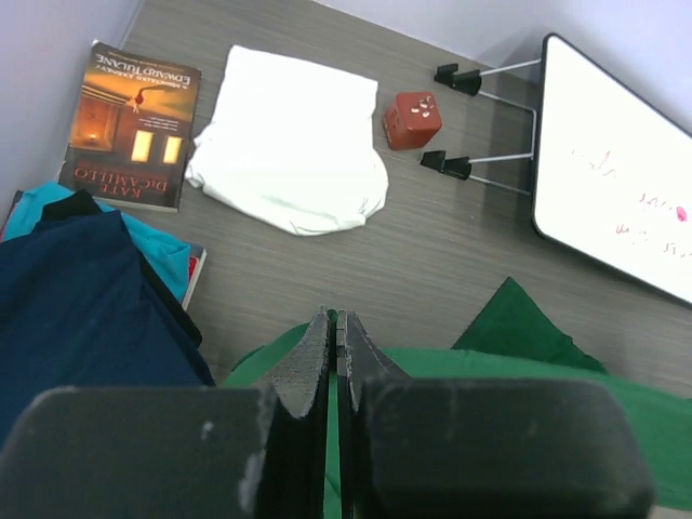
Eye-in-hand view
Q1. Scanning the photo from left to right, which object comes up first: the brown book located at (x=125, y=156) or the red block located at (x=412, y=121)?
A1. The brown book.

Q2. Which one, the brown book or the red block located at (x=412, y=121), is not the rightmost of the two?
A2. The brown book.

